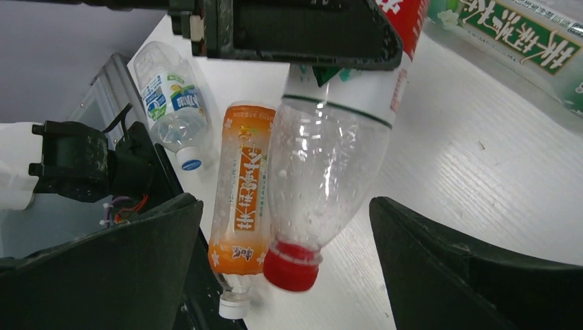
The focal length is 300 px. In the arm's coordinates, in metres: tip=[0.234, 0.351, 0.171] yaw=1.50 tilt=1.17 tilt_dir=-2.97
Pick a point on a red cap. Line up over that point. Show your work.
Red cap: pixel (292, 261)
Where the gripper would land: (287, 200)
Gap right in the picture ≈ -0.005 m
Gap up in the picture ≈ -0.031 m
Picture right, in the arm's axes = (cos(yaw), sin(yaw)) = (cos(1.50), sin(1.50)) = (0.071, 0.997)
Picture up, in the arm's axes = (-sin(yaw), cos(yaw)) = (-0.997, 0.071)
Move = gap right * picture right + gap up * picture up = -0.005 * (0.071, 0.997) + (-0.031) * (-0.997, 0.071) = (0.031, -0.007) m
Goal = tip + move = (0.234, 0.351) + (0.031, -0.007) = (0.265, 0.344) m
Distance to move = sqrt(0.031^2 + (-0.007)^2) = 0.032 m
Lined up to begin with (within 0.02 m)? 0.032 >= 0.02, so no
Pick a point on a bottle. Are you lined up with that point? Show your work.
Bottle: pixel (166, 84)
Where the gripper would land: (287, 200)
Gap right in the picture ≈ -0.237 m
Gap up in the picture ≈ 0.172 m
Picture right, in the arm's axes = (cos(yaw), sin(yaw)) = (cos(1.50), sin(1.50)) = (0.071, 0.997)
Picture up, in the arm's axes = (-sin(yaw), cos(yaw)) = (-0.997, 0.071)
Move = gap right * picture right + gap up * picture up = -0.237 * (0.071, 0.997) + 0.172 * (-0.997, 0.071) = (-0.188, -0.224) m
Goal = tip + move = (0.234, 0.351) + (-0.188, -0.224) = (0.046, 0.127) m
Distance to move = sqrt((-0.188)^2 + (-0.224)^2) = 0.292 m
Lined up (within 0.02 m)? 0.292 >= 0.02, so no
